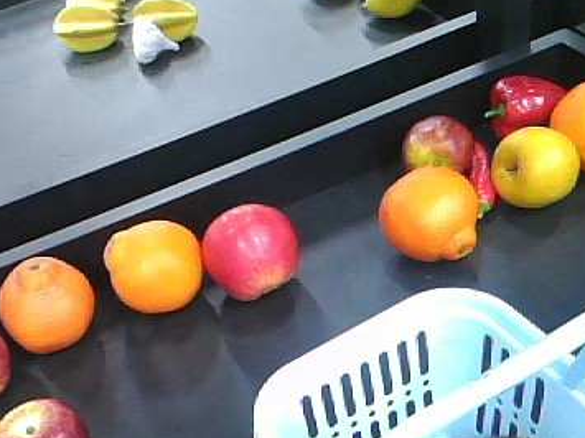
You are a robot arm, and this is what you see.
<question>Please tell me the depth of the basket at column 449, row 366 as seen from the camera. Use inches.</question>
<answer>~23.7in</answer>
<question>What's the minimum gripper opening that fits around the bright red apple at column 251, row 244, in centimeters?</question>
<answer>~9.3cm</answer>
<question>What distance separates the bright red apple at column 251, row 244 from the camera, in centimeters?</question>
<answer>~75.5cm</answer>
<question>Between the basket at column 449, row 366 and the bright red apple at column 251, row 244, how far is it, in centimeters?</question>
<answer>~23.3cm</answer>
